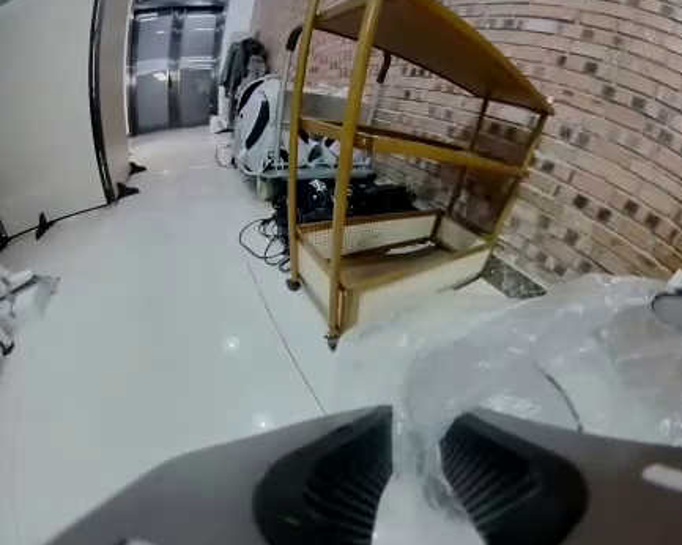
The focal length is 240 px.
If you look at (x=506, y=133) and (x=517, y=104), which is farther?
(x=506, y=133)

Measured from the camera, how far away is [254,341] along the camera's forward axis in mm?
578

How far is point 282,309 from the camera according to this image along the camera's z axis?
2.194 feet

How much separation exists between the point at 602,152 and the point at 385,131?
650mm

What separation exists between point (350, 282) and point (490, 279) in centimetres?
57.3

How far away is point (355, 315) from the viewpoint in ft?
1.68

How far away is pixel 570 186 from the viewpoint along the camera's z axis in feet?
1.65

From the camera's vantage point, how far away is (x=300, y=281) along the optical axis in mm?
716

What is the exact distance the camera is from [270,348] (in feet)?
1.84

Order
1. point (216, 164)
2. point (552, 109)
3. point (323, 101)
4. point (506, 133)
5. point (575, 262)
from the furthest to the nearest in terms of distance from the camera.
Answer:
point (216, 164) > point (323, 101) > point (506, 133) > point (575, 262) > point (552, 109)

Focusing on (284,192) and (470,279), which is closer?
(470,279)

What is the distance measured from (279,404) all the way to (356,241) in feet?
1.74

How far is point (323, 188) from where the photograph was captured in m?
1.09

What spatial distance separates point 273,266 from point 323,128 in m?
0.52

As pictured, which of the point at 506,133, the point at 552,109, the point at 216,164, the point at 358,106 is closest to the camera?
the point at 358,106

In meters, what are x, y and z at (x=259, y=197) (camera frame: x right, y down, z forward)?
(-0.450, -0.402, 1.312)

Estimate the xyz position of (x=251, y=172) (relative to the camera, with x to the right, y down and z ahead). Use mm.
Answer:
(-421, -452, 1086)

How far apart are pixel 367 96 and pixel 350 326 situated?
1.21 metres

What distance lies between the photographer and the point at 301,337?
0.59m

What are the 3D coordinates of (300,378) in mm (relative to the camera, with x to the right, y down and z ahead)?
(-96, 227, 501)

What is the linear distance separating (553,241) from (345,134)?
0.75 m

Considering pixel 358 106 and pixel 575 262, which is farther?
pixel 575 262

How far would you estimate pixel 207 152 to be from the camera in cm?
227.4
